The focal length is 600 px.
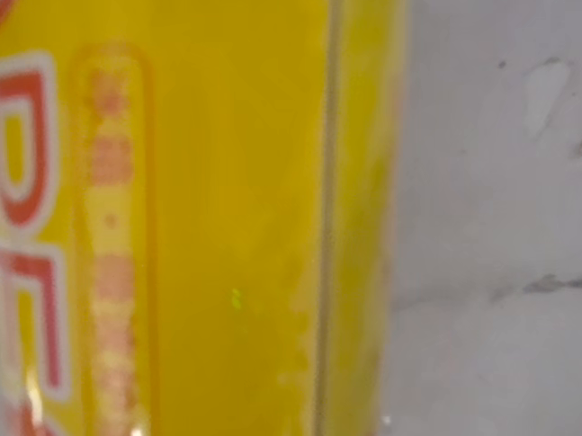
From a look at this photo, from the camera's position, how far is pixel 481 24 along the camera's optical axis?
103mm

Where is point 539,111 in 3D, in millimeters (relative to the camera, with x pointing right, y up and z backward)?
(38, 15, -106)

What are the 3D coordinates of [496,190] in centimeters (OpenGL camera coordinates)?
(3.2, 0.3, -10.6)

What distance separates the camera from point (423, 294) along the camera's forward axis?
0.106 metres

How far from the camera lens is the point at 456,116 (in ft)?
0.341

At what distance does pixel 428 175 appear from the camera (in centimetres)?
10.4

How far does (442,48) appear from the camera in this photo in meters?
0.103

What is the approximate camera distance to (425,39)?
0.102 meters

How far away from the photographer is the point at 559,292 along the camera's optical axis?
0.109 metres

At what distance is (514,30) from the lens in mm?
104

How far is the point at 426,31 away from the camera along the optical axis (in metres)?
0.102
